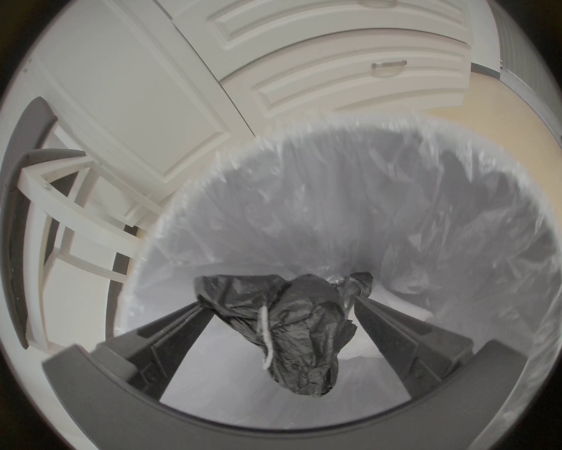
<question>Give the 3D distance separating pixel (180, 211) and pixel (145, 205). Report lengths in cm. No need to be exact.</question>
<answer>The distance is about 56 cm.</answer>
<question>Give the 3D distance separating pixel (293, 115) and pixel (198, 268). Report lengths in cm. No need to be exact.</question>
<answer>The distance is about 41 cm.</answer>
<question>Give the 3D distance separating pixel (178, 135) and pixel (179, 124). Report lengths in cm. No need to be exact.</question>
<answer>The distance is about 3 cm.</answer>
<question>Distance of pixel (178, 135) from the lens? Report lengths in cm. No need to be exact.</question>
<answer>Close to 32 cm.</answer>
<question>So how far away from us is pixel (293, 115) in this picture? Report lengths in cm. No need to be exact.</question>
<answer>34 cm, roughly.</answer>
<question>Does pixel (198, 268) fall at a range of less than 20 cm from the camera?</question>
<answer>Yep</answer>
